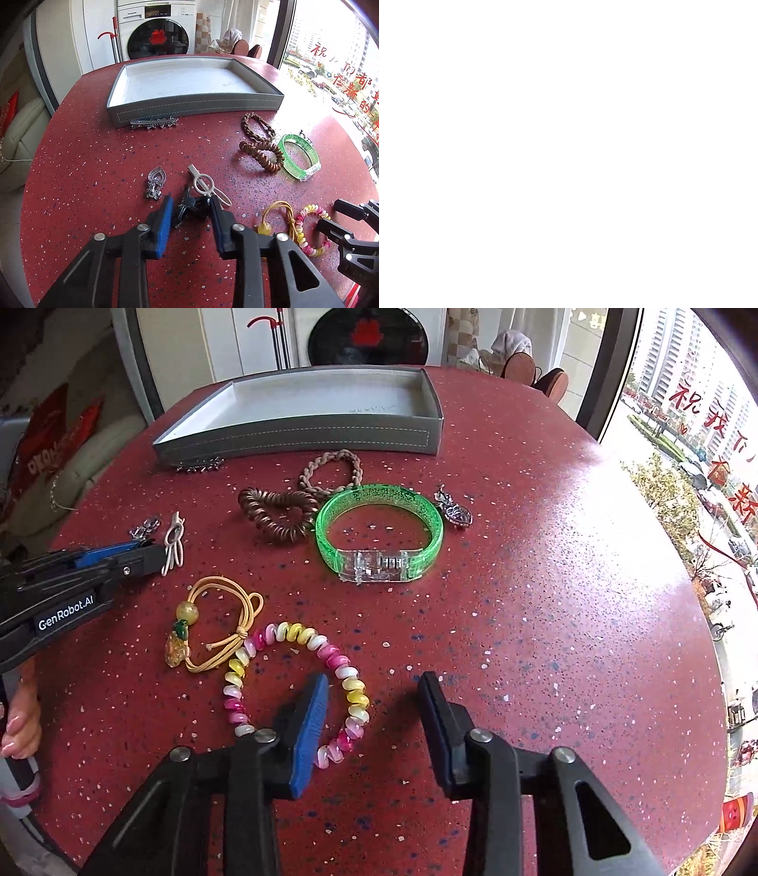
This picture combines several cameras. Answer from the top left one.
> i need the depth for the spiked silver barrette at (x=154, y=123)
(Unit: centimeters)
around 18.1 centimeters
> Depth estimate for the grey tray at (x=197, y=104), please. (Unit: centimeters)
around 18.8 centimeters
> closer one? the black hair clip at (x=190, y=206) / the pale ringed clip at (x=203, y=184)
the black hair clip
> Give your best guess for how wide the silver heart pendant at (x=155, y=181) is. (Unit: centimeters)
around 1.6 centimeters
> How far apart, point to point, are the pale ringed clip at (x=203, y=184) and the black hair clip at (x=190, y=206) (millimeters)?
around 31 millimeters
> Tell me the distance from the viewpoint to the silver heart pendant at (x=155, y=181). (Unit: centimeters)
around 13.4 centimeters
